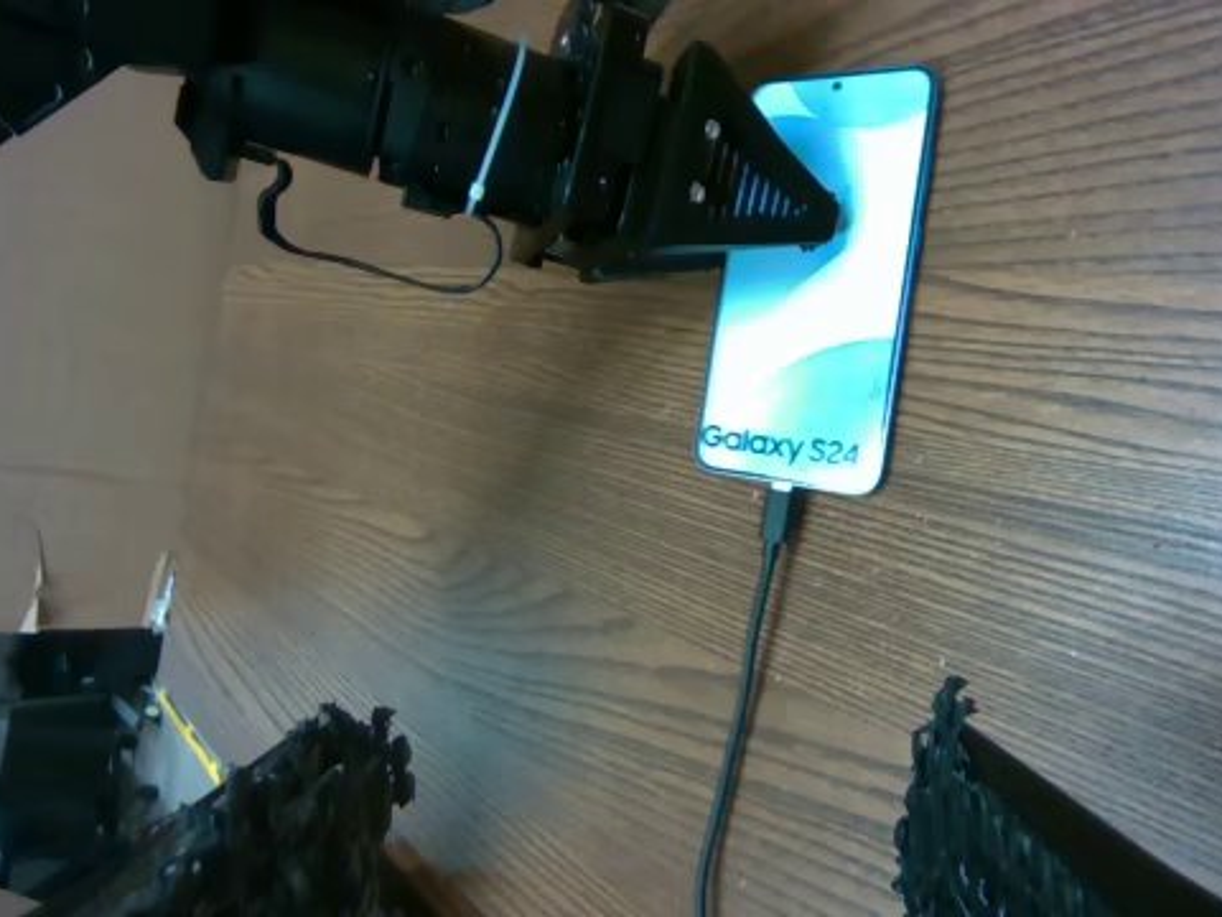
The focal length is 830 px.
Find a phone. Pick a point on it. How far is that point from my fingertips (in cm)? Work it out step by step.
Where the fingertips would meet: pixel (655, 758), depth ≈ 9.5 cm
Phone: pixel (798, 416), depth ≈ 32.2 cm
Ahead = object depth - fingertip depth = 32.2 - 9.5 = 22.7 cm
Right of the fingertips ≈ 5.5 cm
Down from the fingertips ≈ -5.0 cm
Total distance = sqrt(ahead^2 + right^2 + down^2) = sqrt(22.7^2 + 5.5^2 + (-5.0)^2) = 23.9 cm
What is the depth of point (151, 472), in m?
0.809
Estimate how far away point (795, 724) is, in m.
0.317
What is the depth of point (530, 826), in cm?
41.7
